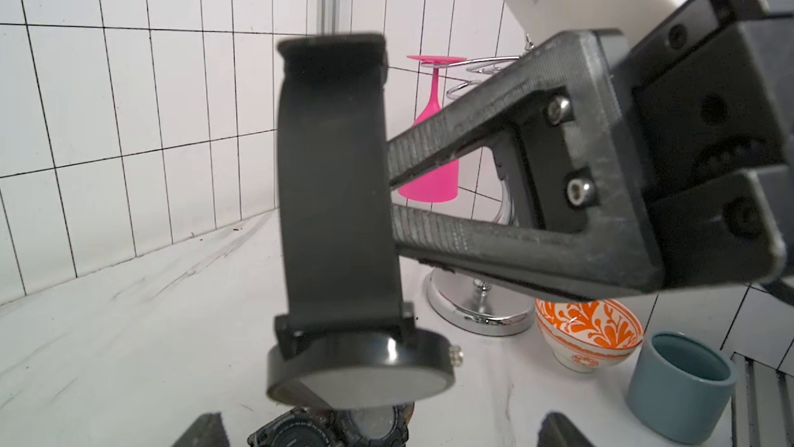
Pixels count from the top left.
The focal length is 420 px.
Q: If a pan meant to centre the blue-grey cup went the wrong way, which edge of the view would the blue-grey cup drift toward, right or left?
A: right
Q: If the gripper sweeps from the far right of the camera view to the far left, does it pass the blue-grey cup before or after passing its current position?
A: before
